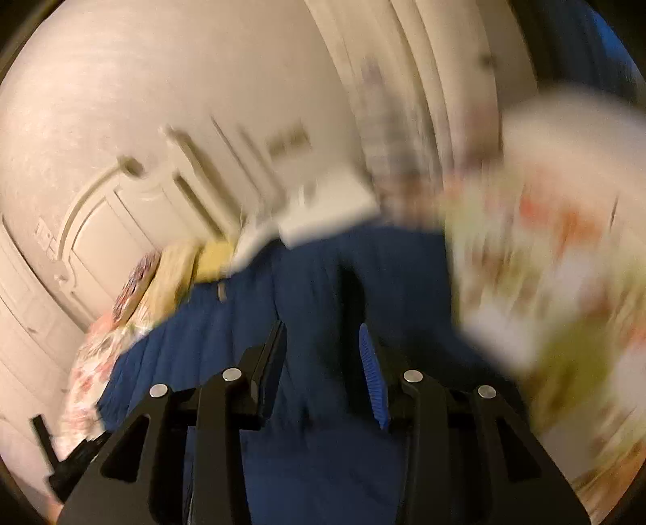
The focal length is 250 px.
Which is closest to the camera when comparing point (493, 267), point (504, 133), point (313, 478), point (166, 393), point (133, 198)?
point (166, 393)

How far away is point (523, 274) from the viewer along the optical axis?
16.8 cm

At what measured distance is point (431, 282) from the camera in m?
0.192

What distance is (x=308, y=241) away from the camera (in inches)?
12.64

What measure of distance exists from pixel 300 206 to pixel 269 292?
0.629 metres

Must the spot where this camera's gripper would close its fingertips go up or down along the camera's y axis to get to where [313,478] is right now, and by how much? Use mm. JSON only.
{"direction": "down", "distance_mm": 101}

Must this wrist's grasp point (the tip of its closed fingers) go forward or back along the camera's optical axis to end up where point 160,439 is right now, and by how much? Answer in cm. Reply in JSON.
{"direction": "back", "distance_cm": 8.5}

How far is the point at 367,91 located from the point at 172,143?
74.4 cm

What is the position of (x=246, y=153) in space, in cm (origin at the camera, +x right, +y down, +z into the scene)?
(-31.1, -45.5, 88.5)

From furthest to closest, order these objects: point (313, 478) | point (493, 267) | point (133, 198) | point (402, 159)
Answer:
point (133, 198), point (402, 159), point (493, 267), point (313, 478)

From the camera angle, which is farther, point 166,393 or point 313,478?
point 313,478

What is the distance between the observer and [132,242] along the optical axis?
0.987 metres

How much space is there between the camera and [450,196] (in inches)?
11.48

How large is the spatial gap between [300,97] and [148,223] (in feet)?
2.872

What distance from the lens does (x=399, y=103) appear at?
1.751 ft

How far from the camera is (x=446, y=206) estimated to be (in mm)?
282

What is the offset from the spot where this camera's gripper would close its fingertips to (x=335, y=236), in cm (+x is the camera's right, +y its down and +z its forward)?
(1.2, -7.4, 16.8)

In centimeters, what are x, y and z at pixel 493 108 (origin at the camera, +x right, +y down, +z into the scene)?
(23.6, -22.2, 23.4)

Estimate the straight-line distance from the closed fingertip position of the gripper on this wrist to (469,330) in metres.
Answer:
0.117

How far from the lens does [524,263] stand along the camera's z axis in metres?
0.173

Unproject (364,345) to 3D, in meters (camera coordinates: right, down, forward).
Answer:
(0.018, 0.035, 0.107)

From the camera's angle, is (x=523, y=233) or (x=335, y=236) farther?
(x=335, y=236)

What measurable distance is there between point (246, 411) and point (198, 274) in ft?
3.149

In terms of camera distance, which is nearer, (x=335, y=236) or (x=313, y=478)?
(x=313, y=478)

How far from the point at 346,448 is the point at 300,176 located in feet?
3.220

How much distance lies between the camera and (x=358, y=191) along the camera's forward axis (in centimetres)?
75.4

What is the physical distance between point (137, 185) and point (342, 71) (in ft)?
3.099
